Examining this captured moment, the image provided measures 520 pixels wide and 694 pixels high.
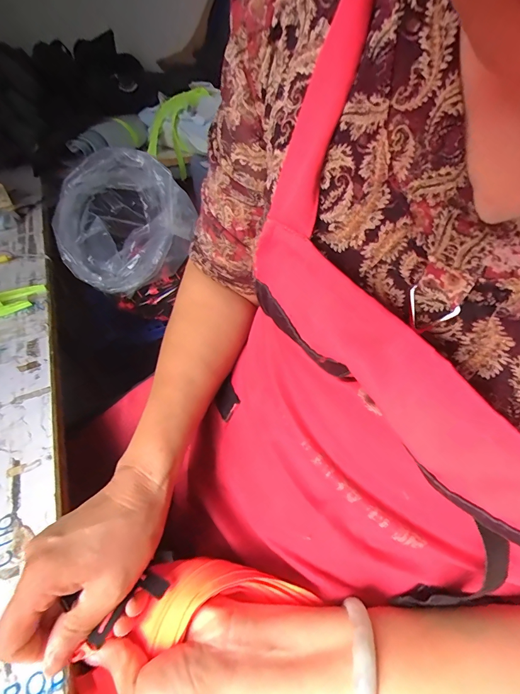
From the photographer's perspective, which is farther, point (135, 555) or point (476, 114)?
point (135, 555)

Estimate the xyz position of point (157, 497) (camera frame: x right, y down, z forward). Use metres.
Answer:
(-0.074, 0.109, 0.254)

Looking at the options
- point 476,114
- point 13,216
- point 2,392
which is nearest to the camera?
point 476,114

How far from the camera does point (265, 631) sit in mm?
229

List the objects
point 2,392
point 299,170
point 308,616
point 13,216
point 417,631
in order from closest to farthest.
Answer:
point 299,170
point 417,631
point 308,616
point 2,392
point 13,216

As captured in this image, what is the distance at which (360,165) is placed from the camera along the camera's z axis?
0.559ft

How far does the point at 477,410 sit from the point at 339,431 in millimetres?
109

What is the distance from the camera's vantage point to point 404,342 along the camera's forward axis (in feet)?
0.494

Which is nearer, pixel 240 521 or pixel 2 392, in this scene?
pixel 240 521

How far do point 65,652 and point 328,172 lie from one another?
0.329 m

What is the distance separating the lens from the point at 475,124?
148mm

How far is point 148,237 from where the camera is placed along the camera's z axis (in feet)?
2.107

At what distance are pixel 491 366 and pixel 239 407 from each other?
20.5 cm

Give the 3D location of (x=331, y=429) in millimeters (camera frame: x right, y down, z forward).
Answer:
(48, 55, 235)

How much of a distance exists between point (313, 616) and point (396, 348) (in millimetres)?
200

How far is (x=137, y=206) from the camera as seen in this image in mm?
736

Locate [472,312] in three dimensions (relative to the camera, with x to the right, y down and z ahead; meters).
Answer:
(0.097, -0.016, 0.161)

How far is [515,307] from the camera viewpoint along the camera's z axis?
14.6 centimetres

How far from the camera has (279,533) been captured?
0.268 m

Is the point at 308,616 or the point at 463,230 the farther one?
the point at 308,616

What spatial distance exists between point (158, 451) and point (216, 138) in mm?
237

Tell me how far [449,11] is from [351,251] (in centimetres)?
9.6

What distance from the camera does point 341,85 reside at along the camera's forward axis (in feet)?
0.534
